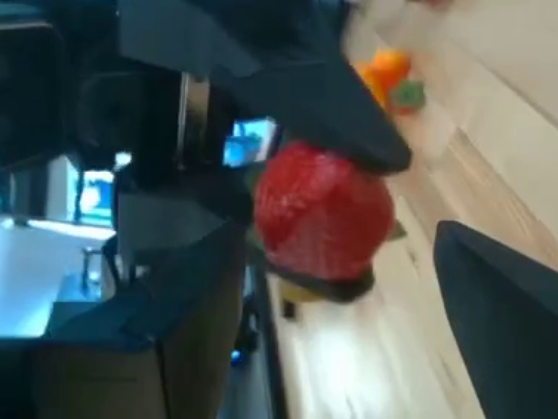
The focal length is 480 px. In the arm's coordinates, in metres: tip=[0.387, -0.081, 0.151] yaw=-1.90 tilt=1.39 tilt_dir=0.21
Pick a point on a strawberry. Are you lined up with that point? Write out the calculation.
Strawberry: pixel (324, 213)
Going straight down, the gripper lands at: (349, 242)
Offset right in the picture ≈ 0.008 m (measured in the arm's xy plane; from this camera angle, the point appears left of the landing spot)
Offset up in the picture ≈ 0.002 m
Picture right, in the arm's axes = (cos(yaw), sin(yaw)) = (cos(-1.90), sin(-1.90)) = (-0.323, -0.946)
Picture up, in the arm's axes = (-sin(yaw), cos(yaw)) = (0.946, -0.323)
Move = offset right × picture right + offset up × picture up = 0.008 × (-0.323, -0.946) + 0.002 × (0.946, -0.323) = (-0.001, -0.008) m
Target = tip + move = (0.387, -0.081) + (-0.001, -0.008) = (0.386, -0.089) m
Distance to move = √((-0.001)² + (-0.008)²) = 0.008 m
Lined up (within 0.02 m)? 0.008 < 0.02, so yes
